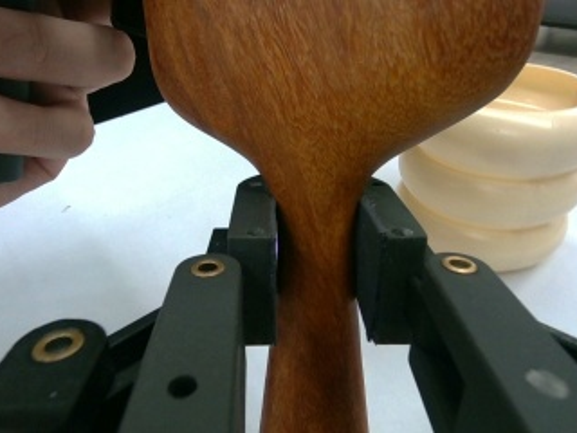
What's the spatial distance between the surface at <60, 195> and the surface at <98, 415>?
A: 32.8 centimeters
B: 17.3 centimeters
-> A
Which has the larger distance to the camera, the surface at <98, 415> or the surface at <112, 47>?
A: the surface at <98, 415>
B: the surface at <112, 47>
-> B
What's the distance between the surface at <175, 345> and the surface at <114, 138>?
A: 41.9 centimeters
B: 62.9 centimeters
C: 94.4 centimeters
-> A
How much distance separates the camera from the surface at <320, 85>?
A: 8.3 centimeters
B: 4.0 centimeters
C: 5.7 centimeters
-> A
I'd like to know the distance between the surface at <320, 85> and the surface at <141, 388>.
A: 12.3 centimeters
B: 6.5 centimeters
-> B
